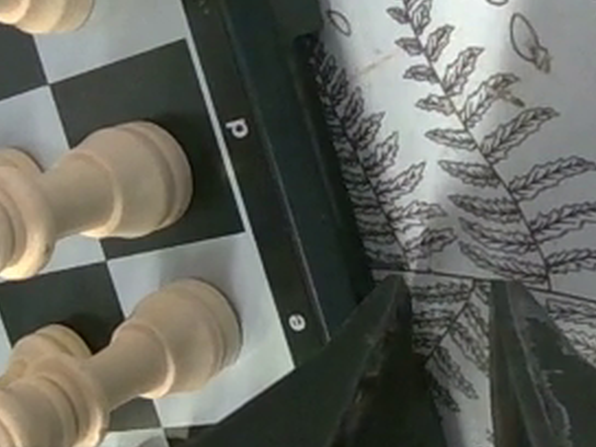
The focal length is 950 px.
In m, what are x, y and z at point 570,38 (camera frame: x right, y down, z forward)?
(0.040, -0.027, 0.132)

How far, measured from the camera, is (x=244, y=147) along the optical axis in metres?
0.153

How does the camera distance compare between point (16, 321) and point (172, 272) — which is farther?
point (16, 321)

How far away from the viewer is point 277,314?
161 mm

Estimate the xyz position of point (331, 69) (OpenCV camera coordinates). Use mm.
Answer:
(6, -25, 156)

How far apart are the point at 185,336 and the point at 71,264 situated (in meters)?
0.032

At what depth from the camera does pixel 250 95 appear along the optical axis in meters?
0.150

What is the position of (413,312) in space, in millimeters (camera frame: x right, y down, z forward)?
(20, 15, 161)

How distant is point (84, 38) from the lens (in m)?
0.164

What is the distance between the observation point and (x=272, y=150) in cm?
15.1

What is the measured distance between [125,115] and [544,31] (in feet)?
0.234

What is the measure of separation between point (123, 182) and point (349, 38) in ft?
0.138

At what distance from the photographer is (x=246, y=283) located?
0.532ft

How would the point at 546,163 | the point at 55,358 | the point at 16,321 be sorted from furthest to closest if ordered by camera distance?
the point at 16,321
the point at 55,358
the point at 546,163

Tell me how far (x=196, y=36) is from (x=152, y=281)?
46mm

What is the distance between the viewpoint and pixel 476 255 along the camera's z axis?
5.95 inches

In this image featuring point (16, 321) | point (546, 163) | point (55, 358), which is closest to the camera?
point (546, 163)

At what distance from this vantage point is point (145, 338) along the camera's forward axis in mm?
162

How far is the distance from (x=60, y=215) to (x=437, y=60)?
2.40 inches

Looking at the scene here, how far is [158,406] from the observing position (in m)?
0.180

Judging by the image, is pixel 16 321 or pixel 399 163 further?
pixel 16 321
